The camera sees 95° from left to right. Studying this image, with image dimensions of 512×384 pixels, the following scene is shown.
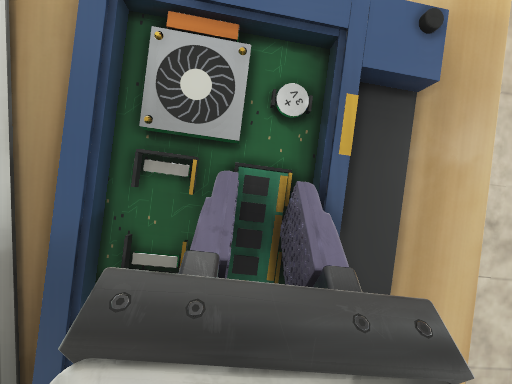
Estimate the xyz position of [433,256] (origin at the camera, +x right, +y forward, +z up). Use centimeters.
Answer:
(13.1, 17.2, -4.7)

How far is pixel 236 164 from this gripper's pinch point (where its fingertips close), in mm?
28

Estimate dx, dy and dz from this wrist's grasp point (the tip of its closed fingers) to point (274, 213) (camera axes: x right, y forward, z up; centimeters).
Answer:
(0.8, 1.0, -0.7)

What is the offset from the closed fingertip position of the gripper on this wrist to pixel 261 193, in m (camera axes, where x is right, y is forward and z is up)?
(0.000, 0.008, 0.005)

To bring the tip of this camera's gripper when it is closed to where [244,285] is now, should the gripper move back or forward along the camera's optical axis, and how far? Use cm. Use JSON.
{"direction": "back", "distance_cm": 6.7}

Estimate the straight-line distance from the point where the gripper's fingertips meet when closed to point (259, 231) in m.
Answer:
0.02

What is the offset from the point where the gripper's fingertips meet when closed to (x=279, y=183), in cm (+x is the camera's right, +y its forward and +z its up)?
(1.1, 1.0, 1.1)

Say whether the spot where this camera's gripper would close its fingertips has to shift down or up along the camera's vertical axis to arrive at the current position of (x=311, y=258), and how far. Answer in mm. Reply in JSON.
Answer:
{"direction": "down", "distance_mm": 18}

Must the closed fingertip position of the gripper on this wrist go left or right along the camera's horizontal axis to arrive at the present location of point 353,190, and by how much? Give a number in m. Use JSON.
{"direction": "right", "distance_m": 0.061}

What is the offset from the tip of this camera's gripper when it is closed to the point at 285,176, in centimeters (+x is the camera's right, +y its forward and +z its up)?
(1.5, 1.0, 1.6)

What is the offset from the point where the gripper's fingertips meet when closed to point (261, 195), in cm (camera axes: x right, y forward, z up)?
(0.0, 0.8, 0.4)

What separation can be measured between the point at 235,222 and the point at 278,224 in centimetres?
2.6

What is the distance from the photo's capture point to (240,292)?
62mm

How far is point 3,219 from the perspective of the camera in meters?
0.14

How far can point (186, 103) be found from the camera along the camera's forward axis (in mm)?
132

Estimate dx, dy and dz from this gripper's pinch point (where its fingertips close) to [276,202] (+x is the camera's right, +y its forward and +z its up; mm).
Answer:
(9, 10, 0)

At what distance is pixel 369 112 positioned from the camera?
15.4 centimetres

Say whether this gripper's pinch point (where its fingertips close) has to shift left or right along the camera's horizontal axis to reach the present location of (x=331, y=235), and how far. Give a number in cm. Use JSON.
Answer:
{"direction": "right", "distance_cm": 2.7}

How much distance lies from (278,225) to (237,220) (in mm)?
25

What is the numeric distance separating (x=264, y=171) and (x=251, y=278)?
65 millimetres
